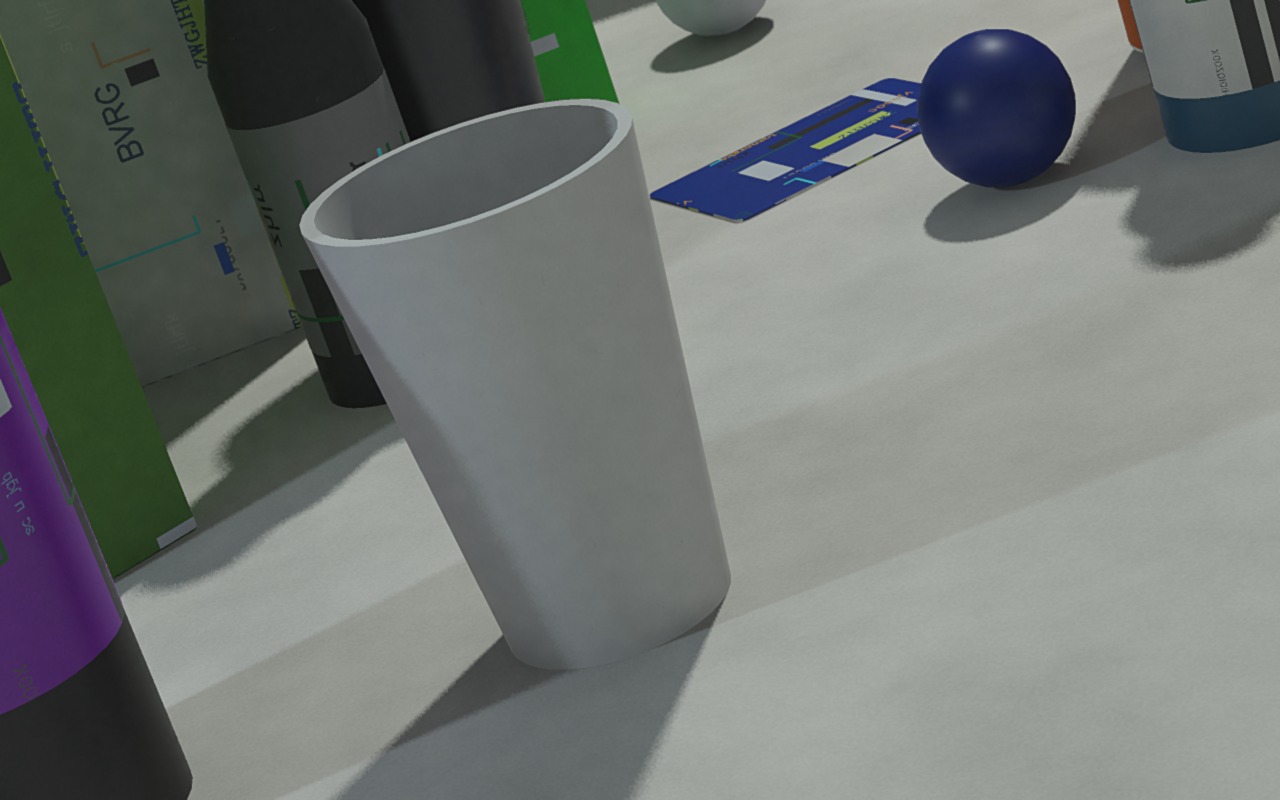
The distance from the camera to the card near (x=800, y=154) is 94.2 cm.
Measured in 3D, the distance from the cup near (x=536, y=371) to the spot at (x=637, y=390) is 2.3 cm.
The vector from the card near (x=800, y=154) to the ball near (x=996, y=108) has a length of 11.0 cm.
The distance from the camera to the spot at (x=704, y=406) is 79.3 cm.
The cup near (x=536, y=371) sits 65.0 cm from the camera.
